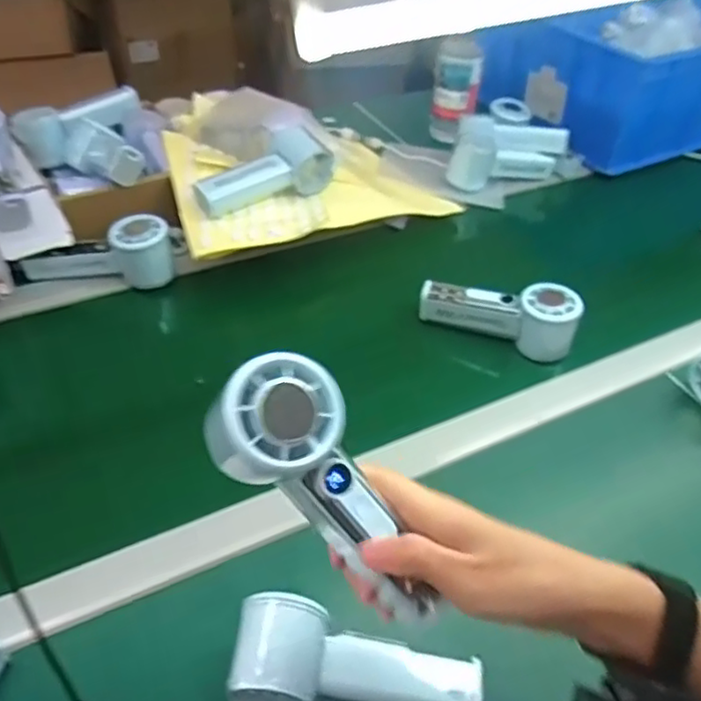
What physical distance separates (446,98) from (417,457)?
556 mm

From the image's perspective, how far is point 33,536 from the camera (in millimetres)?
801

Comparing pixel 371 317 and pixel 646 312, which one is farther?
pixel 646 312

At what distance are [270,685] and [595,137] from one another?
85.5 cm

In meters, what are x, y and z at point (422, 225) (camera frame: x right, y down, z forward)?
(0.093, -0.162, 0.862)

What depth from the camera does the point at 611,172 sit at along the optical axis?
3.251 feet

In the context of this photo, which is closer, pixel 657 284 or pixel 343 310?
pixel 343 310

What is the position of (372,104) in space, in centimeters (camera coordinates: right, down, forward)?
(3.6, -40.8, 109.9)

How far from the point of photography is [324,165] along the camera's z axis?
75.3 cm

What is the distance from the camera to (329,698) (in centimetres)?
39.7

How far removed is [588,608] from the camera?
0.31 meters

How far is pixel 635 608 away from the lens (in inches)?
12.35

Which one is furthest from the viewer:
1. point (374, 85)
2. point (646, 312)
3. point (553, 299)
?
point (646, 312)

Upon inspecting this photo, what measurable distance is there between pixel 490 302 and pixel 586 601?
406mm

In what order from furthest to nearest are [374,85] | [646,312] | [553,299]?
[646,312], [374,85], [553,299]

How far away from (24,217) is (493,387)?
543 mm

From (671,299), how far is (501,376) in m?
0.58

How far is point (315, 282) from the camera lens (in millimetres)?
843

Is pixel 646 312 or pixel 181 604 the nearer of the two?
pixel 181 604

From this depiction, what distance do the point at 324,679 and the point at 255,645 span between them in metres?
0.05

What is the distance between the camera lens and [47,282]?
709 mm

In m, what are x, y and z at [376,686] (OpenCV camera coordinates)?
(0.016, 0.203, 0.401)

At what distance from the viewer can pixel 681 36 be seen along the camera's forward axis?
3.755ft
